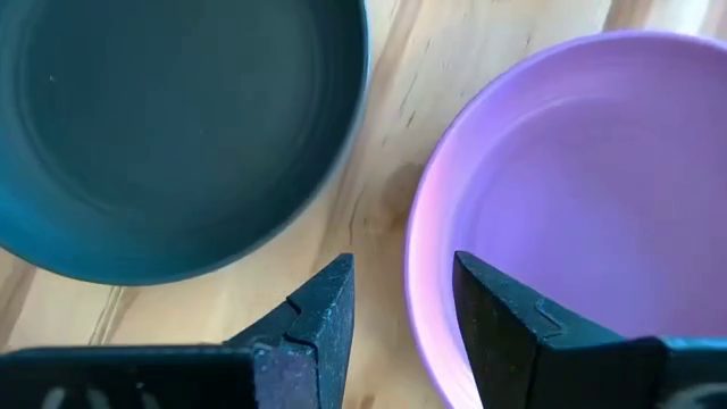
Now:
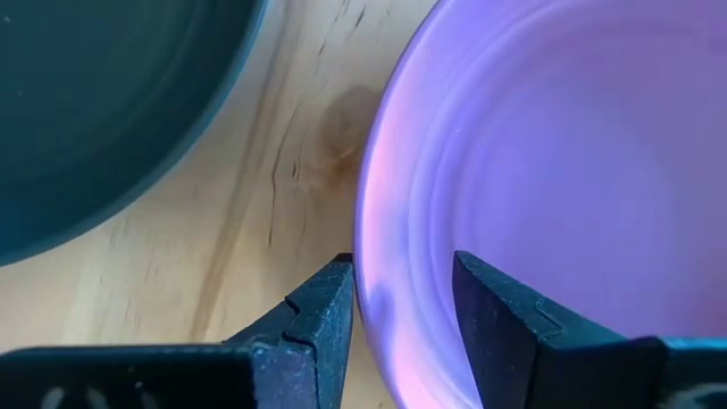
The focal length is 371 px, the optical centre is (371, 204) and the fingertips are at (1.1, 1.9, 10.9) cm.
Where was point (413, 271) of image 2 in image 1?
[445, 297]
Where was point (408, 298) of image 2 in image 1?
[443, 319]
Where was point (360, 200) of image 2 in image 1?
[408, 237]
